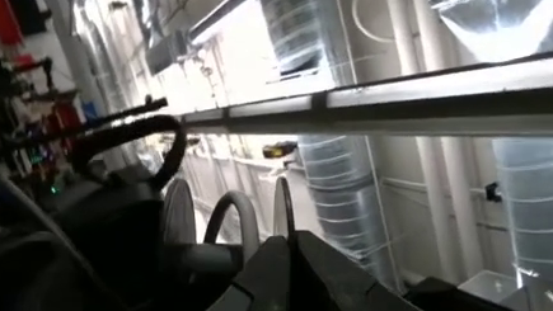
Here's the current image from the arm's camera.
- Relative to the camera, is the spot at pixel <429, 212> nearer than the spot at pixel <496, 65>? Return a boolean.
- false
- In this picture, how far from the camera is the spot at pixel <392, 274>? Round it. Don't use digits.
- three hundred seven centimetres
- how far is the spot at pixel <454, 94> from the spot at pixel <478, 194> in real life
Round it. Don't use digits.
- one hundred twenty-five centimetres
